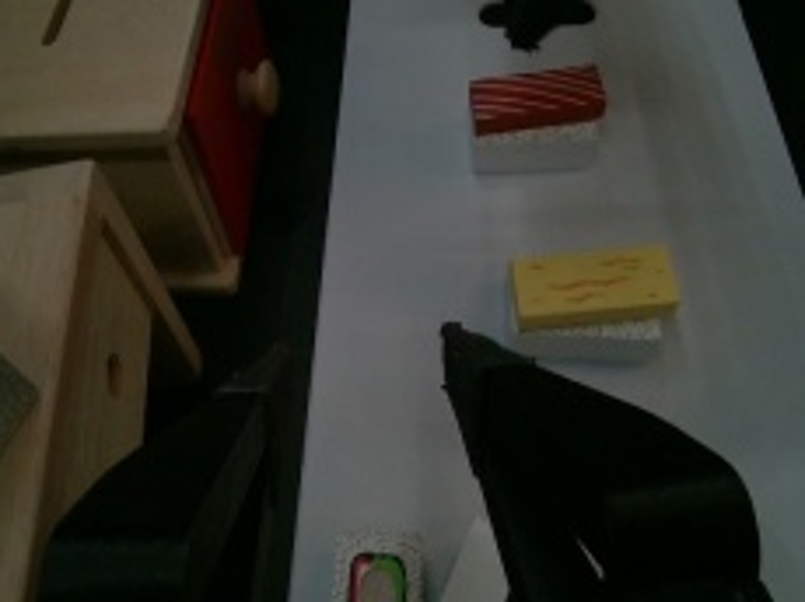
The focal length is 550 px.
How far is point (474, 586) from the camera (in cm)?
21.5
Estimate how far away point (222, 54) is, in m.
0.278
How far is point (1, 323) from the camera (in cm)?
17.3
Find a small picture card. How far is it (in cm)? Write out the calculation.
Pixel: (376, 593)
Edge pixels: (334, 596), (421, 596)
Span in pixels = 421 - 334 = 87 px
Actual span ~ 3.6 cm
Depth = focal length * actual span / span in pixels = 550 * 3.6 / 87 = 22.8 cm
